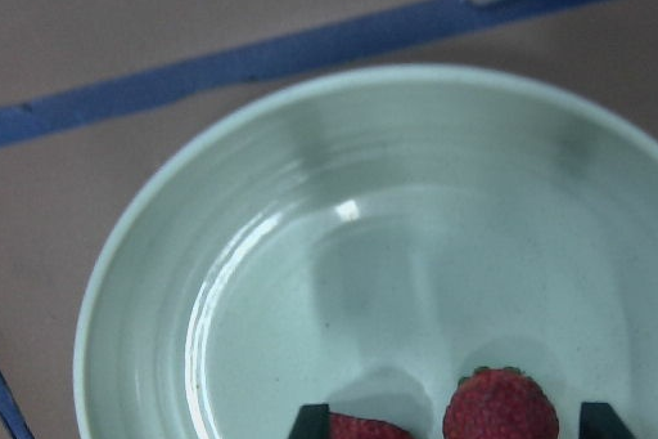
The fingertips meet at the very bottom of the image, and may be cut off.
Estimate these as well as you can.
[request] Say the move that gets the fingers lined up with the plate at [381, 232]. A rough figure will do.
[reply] 0.02 m left, 0.05 m up
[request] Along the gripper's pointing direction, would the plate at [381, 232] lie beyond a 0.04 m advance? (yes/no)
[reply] no
